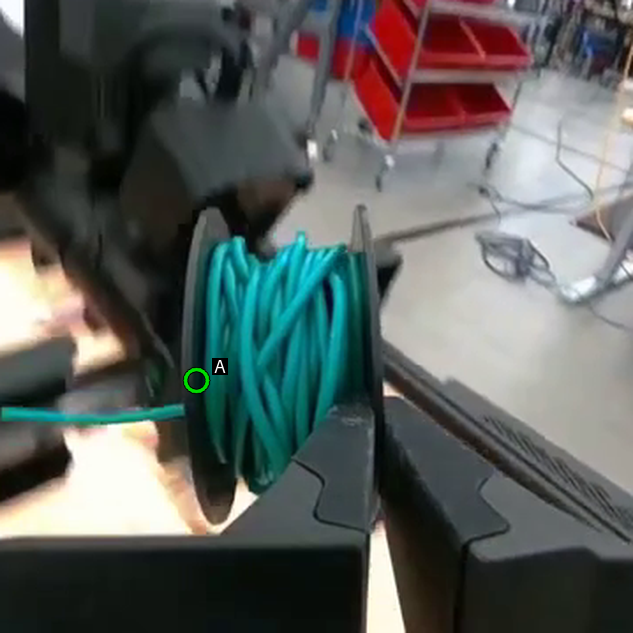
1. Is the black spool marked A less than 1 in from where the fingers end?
No.
